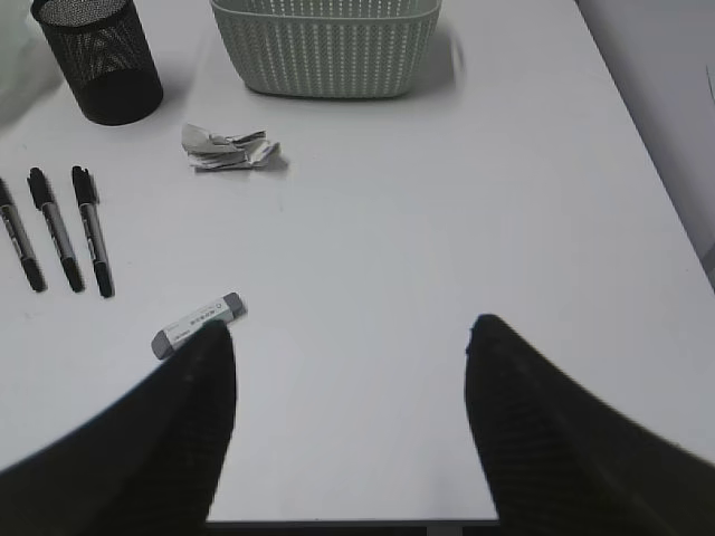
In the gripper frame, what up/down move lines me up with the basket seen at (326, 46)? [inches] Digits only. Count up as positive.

1.4

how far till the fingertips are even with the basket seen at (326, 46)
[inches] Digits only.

15.6

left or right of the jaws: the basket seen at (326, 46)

left

